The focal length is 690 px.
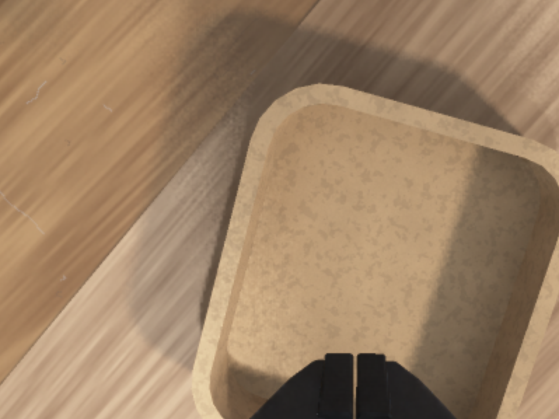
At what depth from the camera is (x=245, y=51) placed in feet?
0.922

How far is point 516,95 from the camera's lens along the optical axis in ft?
0.885

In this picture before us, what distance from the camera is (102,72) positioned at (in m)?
0.289

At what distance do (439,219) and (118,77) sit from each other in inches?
5.60

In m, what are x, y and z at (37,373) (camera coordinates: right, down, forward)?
(-0.106, 0.072, 0.312)

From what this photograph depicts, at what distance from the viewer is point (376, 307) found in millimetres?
287

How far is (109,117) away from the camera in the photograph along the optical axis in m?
0.292

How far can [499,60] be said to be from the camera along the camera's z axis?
0.269 m

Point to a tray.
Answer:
(387, 257)

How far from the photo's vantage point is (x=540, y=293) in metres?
0.244

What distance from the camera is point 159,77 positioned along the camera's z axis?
0.287 meters

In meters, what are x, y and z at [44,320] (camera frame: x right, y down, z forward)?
(-0.101, 0.048, 0.309)

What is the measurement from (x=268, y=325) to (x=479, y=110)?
125mm
